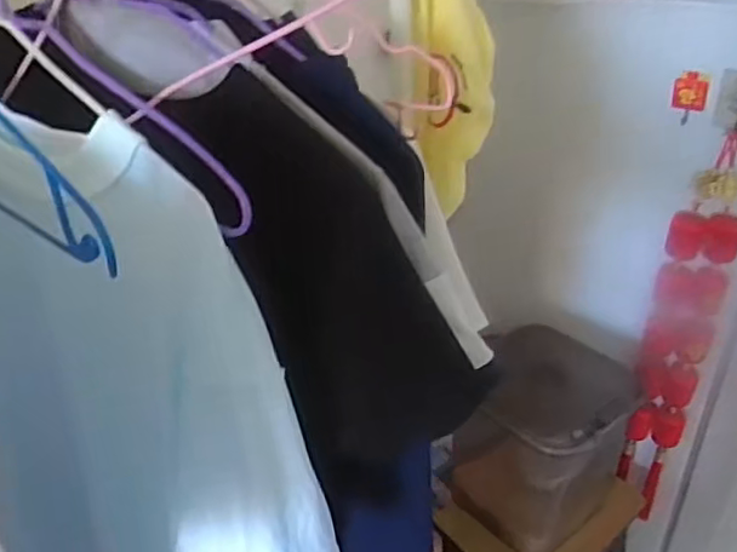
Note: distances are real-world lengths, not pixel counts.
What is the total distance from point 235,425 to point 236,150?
7.85 inches

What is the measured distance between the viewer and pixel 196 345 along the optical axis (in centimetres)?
48.7

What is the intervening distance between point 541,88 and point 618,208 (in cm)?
22.4

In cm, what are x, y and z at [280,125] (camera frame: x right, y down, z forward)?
(-6.2, -10.8, 51.3)

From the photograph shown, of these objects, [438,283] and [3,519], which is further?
[3,519]

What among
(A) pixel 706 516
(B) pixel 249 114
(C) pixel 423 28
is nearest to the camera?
(B) pixel 249 114

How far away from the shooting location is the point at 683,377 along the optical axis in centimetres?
115.0

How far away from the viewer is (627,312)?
3.751 feet

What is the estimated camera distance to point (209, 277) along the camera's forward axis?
1.503 ft

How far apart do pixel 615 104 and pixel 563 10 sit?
15.7 cm

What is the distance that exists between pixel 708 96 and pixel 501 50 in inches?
13.44

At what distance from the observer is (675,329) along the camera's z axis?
110.6 cm

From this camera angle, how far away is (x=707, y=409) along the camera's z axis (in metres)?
1.17

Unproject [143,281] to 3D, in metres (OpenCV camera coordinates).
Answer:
(-0.151, 0.004, 0.489)

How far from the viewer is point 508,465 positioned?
118.2 centimetres

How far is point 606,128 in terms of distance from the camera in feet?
3.44

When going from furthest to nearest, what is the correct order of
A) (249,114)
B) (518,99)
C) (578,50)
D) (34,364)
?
(518,99) → (578,50) → (34,364) → (249,114)

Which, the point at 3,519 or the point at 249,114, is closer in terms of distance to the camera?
the point at 249,114

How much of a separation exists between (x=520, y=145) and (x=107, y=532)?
849mm

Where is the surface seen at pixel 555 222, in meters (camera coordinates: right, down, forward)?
(0.319, -0.092, 1.196)

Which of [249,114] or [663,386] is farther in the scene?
[663,386]

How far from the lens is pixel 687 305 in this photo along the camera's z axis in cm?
108.0

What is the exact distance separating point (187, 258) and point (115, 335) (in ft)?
0.37
